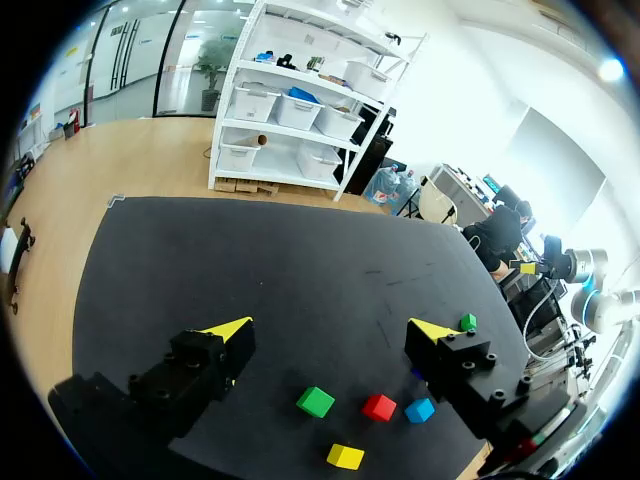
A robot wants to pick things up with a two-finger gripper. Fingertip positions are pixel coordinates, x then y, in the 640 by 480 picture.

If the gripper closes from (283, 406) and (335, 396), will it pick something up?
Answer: Yes

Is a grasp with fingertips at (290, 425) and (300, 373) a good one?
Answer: No

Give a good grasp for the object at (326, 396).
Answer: [[293, 390], [328, 413]]

